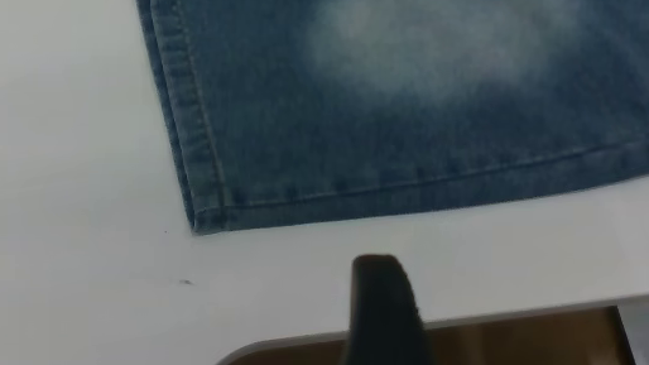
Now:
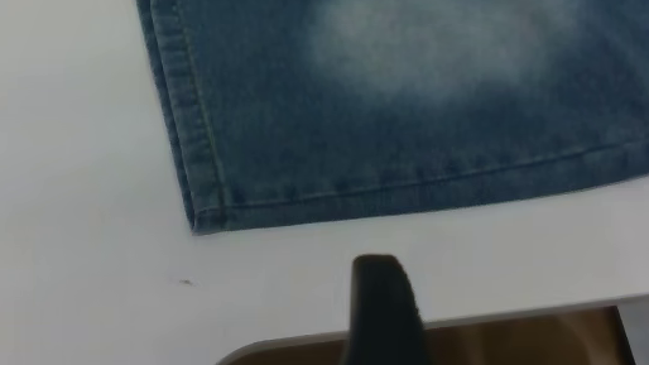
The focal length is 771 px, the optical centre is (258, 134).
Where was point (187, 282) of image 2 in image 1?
[186, 282]
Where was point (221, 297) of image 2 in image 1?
[221, 297]
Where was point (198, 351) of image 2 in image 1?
[198, 352]
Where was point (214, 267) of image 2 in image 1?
[213, 267]
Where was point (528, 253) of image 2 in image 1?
[528, 253]
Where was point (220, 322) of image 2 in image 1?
[219, 323]
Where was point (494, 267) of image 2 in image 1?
[494, 267]
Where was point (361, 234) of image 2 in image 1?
[361, 234]
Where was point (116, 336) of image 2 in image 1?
[116, 337]
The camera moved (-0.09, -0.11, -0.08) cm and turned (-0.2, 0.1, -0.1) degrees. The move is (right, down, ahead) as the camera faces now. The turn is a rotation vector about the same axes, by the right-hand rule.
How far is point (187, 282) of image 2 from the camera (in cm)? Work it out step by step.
Match in image 1: (186, 282)
Lens distortion: small
With the camera's turn undone = (186, 282) rotated by (0.2, -0.1, 0.1) degrees = (184, 279)
Shift in x = 184 - 187 = -3 px, too small to triangulate
Depth by eye ~ 37.7 cm
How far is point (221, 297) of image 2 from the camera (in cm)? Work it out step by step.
Match in image 1: (221, 297)
Lens distortion: small
With the camera's turn undone = (221, 297) rotated by (0.2, -0.1, 0.1) degrees = (219, 294)
Shift in y = 294 - 297 = -3 px, too small to triangulate
Depth by eye ~ 37.2 cm
